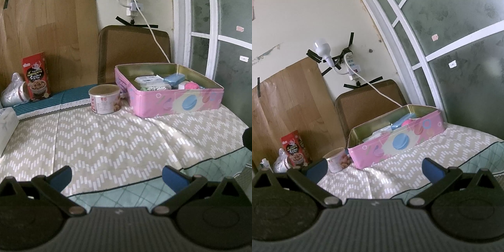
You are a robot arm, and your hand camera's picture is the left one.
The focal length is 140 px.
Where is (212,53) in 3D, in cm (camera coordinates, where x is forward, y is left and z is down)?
(46.5, -36.4, -30.7)

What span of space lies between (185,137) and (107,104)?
0.20m

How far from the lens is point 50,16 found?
1.308 feet

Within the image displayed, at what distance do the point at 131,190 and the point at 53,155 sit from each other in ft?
0.53

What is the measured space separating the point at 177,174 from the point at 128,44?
617mm

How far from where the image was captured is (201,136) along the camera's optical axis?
0.965 ft

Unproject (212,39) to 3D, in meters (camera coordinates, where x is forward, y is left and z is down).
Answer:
(0.435, -0.360, -0.358)

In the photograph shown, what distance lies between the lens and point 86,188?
0.20 m

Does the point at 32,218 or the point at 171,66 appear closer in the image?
the point at 32,218

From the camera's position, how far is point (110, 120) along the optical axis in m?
0.33

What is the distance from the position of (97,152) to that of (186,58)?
0.71m

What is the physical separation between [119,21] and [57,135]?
0.56 meters

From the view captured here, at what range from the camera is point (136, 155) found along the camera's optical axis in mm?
254

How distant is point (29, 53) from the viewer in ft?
1.48

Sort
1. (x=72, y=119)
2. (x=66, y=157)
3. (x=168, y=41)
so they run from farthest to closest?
1. (x=168, y=41)
2. (x=72, y=119)
3. (x=66, y=157)

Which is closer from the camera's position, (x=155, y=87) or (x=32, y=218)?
(x=32, y=218)

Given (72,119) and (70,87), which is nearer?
(72,119)

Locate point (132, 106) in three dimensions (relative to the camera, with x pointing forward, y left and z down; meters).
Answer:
(0.362, -0.018, -0.049)

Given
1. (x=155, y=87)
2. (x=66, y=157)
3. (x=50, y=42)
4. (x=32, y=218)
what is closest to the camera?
(x=32, y=218)

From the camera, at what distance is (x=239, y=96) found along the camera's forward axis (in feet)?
1.36

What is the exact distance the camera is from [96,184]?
8.04 inches

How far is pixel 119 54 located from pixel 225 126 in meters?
0.51

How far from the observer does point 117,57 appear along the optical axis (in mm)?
595
